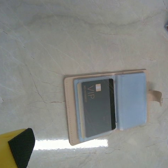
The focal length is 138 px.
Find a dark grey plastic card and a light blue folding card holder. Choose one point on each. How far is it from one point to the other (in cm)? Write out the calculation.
Dark grey plastic card: pixel (98, 106), depth ≈ 21.4 cm
Light blue folding card holder: pixel (130, 101), depth ≈ 24.0 cm
Offset in the image plane ≈ 5.6 cm
Depth offset = 24.0 - 21.4 = 2.6 cm
Straight-line distance = √(offset in the image plane² + depth offset²) = √(5.6² + 2.6²) = 6.2 cm
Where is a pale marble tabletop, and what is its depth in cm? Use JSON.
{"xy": [42, 42], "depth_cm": 17.9}
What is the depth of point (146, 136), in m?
0.282
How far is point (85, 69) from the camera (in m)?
0.208
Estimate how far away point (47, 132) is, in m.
0.192
